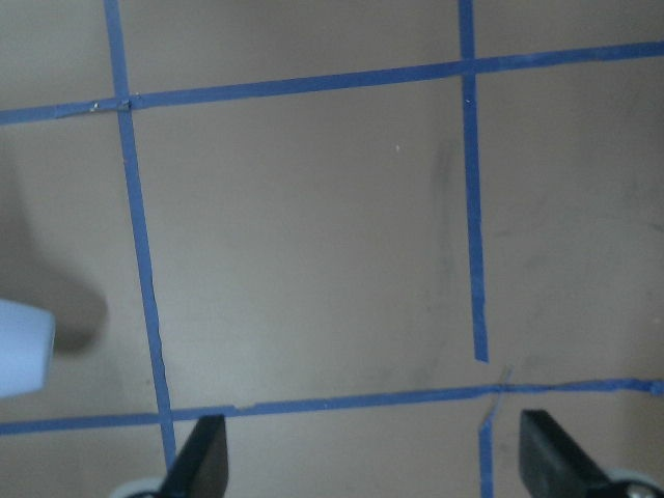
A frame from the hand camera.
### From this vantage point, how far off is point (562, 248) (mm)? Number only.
347

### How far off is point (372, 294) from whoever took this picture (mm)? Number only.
355

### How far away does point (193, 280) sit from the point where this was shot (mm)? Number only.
357

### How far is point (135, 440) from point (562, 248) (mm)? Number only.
355

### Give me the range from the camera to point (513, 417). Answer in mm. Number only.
365

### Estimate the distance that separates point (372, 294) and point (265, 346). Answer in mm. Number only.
90

